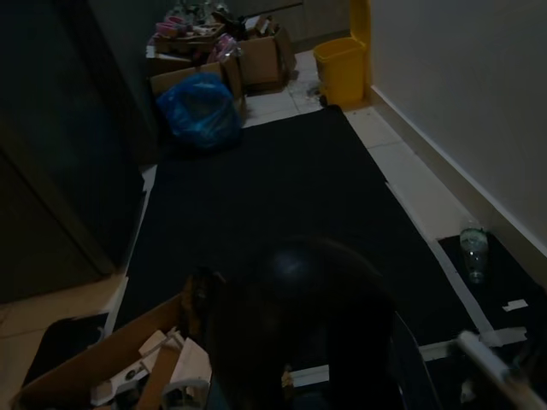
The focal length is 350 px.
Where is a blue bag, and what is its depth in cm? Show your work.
Location: (217, 128)
Opposite edges: (184, 80), (219, 147)
Apparent span = √((219 − 184)² + (147 − 80)²) = 76 px
Physical span ≈ 31.8 cm
Depth = focal length × physical span / apparent span = 350 × 31.8 / 76 = 146.4 cm
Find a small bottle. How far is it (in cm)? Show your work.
Location: (473, 239)
Opposite edges: (470, 226), (483, 281)
Apparent span = √((483 − 470)² + (281 − 226)²) = 57 px
Physical span ≈ 14.5 cm
Depth = focal length × physical span / apparent span = 350 × 14.5 / 57 = 89.0 cm
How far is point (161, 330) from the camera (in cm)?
77.7
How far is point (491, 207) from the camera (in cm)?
89.9
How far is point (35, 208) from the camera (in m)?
0.886
